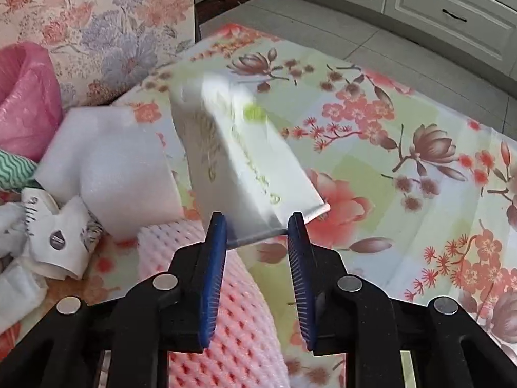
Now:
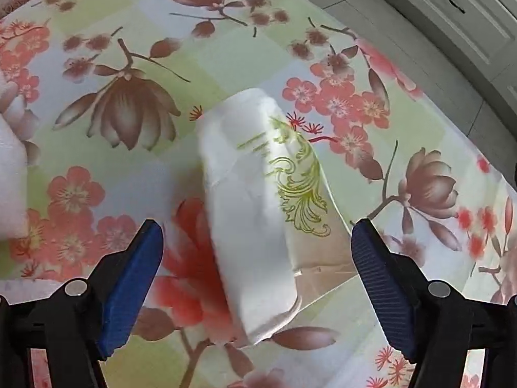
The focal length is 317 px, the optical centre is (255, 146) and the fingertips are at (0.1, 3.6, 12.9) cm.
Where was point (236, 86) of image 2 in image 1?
[294, 116]
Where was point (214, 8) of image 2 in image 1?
[265, 74]
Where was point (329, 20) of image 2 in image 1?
[341, 63]
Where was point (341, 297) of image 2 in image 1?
[388, 218]
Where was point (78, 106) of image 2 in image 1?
[195, 146]
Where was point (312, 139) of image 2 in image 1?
[346, 135]
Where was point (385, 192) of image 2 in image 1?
[401, 155]
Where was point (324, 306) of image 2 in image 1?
[377, 223]
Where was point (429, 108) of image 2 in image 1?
[422, 99]
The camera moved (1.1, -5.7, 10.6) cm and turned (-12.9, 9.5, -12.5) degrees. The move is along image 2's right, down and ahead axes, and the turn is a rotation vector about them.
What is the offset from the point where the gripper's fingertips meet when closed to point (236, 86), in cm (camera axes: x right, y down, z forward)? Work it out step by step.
Same point in image 1: (294, 116)
Lens distortion: small
With the camera's turn undone = (294, 116) rotated by (12.9, -9.5, 12.5) degrees = (256, 46)
Disparity in y = 46 - 86 = -40 px
Pixels from centre = 46 - 146 = -100 px
Depth = (focal length · move down - pixels from centre · move ahead) / disparity = (317 · (-5.7) - (-100) · 10.6) / (-40) = (-1806.9 - (-1060)) / (-40) = -746.9 / (-40) = 18.7 cm
Right of the camera = (x - centre x) · depth / focal length = (236 - 255) · 18.7 / 317 = -1.1 cm
Down from the camera = (y - centre y) · depth / focal length = (86 - 146) · 18.7 / 317 = -3.5 cm
Offset = (right, down, depth) - fingertips = (-1.1, -3.5, 18.7) - (0.1, 3.6, 12.9) = (-1.2, -7.1, 5.8) cm
Between the fingers? no
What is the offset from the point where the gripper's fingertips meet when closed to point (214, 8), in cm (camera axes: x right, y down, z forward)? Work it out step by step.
Same point in image 1: (265, 74)
Lens distortion: too large to triangulate
Estimated depth ≈ 21.7 cm
Right of the camera ≈ -3.0 cm
Down from the camera ≈ -10.1 cm
Offset = (right, down, depth) - fingertips = (-3.0, -10.1, 21.7) - (0.1, 3.6, 12.9) = (-3.1, -13.7, 8.8) cm
Between the fingers? no
